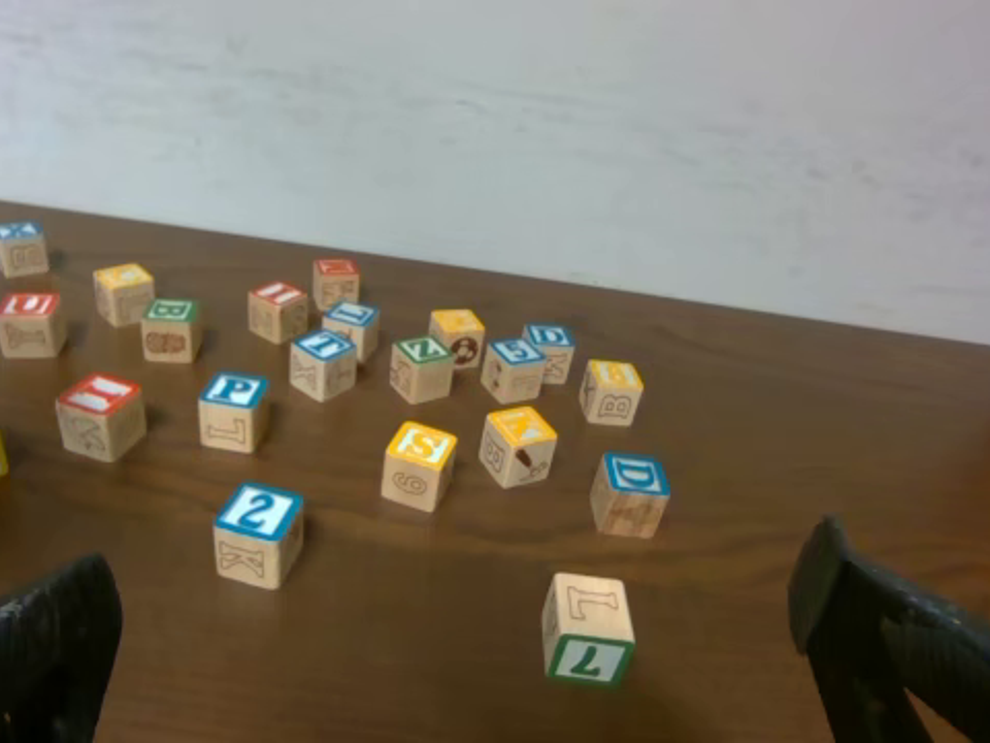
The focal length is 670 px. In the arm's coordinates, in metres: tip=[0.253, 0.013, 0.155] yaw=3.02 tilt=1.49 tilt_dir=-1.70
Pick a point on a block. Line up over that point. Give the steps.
Block: at (260, 517)
Going straight down, the gripper lands: below the image
Error right in the image: about -0.068 m
Error up in the image: about 0.151 m
Image right, in the arm's axes = (cos(yaw), sin(yaw)) = (cos(3.02), sin(3.02)) = (-0.993, 0.121)
Image up, in the arm's axes = (-sin(yaw), cos(yaw)) = (-0.121, -0.993)
Move = error right * image right + error up * image up = -0.068 * (-0.993, 0.121) + 0.151 * (-0.121, -0.993) = (0.049, -0.158) m
New position = tip + move = (0.253, 0.013) + (0.049, -0.158) = (0.302, -0.145) m
Length of the move = sqrt(0.049^2 + (-0.158)^2) = 0.165 m
Lined up before the move (within 0.02 m)? 0.165 >= 0.02, so no
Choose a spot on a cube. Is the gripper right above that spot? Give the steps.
Cube: at (586, 609)
Going straight down, the gripper lands: below the image
Error right in the image: about 0.069 m
Error up in the image: about 0.121 m
Image right, in the arm's axes = (cos(yaw), sin(yaw)) = (cos(3.02), sin(3.02)) = (-0.993, 0.121)
Image up, in the arm's axes = (-sin(yaw), cos(yaw)) = (-0.121, -0.993)
Move = error right * image right + error up * image up = 0.069 * (-0.993, 0.121) + 0.121 * (-0.121, -0.993) = (-0.083, -0.112) m
New position = tip + move = (0.253, 0.013) + (-0.083, -0.112) = (0.170, -0.099) m
Length of the move = sqrt((-0.083)^2 + (-0.112)^2) = 0.139 m
Lined up (within 0.02 m)? 0.139 >= 0.02, so no
